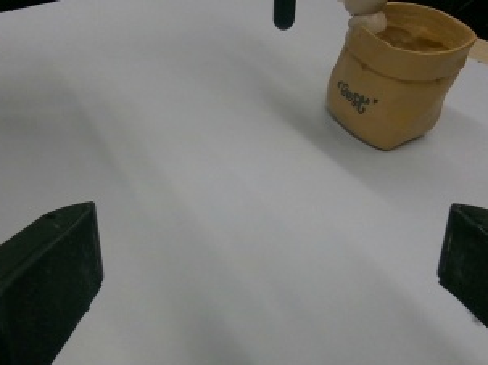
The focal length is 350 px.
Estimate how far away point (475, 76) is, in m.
0.328
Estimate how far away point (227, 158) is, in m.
0.255
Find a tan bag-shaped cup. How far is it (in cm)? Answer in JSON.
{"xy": [397, 73], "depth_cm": 21.5}
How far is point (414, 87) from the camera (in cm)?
22.0
